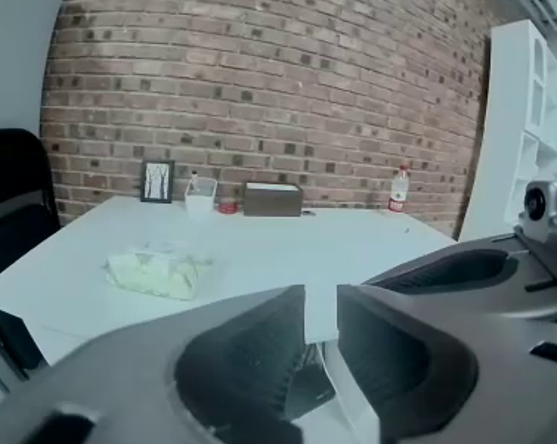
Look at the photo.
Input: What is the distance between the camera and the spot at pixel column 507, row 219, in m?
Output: 0.850 m
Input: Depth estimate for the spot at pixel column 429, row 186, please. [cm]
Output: 100.5 cm
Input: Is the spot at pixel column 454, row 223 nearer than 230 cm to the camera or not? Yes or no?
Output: yes
